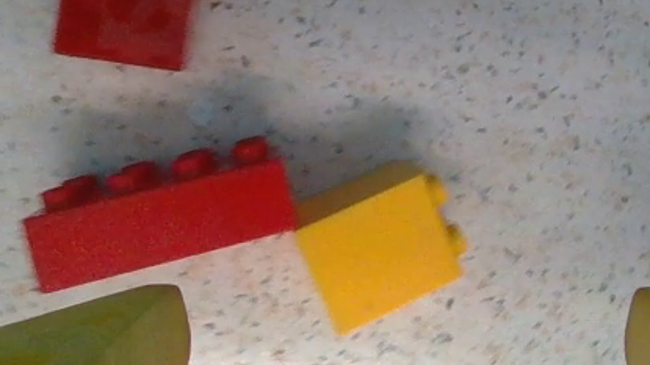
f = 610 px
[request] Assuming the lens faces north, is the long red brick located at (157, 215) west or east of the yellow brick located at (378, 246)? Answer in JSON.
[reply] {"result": "west"}
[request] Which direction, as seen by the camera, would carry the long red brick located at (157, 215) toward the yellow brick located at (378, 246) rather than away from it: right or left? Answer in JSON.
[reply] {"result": "right"}
